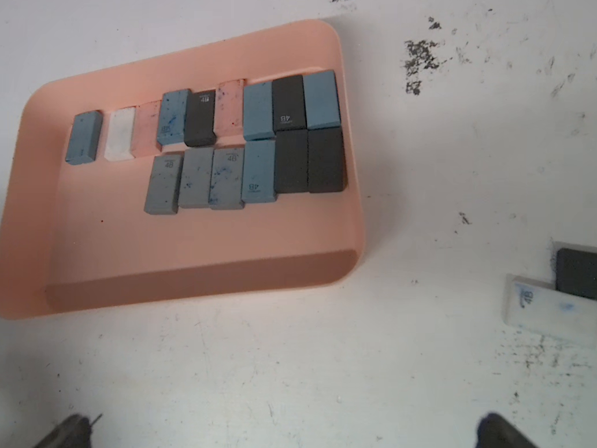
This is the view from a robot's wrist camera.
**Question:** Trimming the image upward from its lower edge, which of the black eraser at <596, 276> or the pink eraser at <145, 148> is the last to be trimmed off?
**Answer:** the pink eraser

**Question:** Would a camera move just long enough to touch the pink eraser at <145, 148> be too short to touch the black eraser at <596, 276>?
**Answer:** no

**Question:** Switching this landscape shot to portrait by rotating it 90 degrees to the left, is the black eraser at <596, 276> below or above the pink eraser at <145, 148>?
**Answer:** above

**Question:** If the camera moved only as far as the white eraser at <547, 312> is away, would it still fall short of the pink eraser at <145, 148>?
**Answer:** yes

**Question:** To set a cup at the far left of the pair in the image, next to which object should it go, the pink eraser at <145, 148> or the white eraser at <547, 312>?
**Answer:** the pink eraser

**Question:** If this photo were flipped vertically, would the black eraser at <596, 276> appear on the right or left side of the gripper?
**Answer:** right

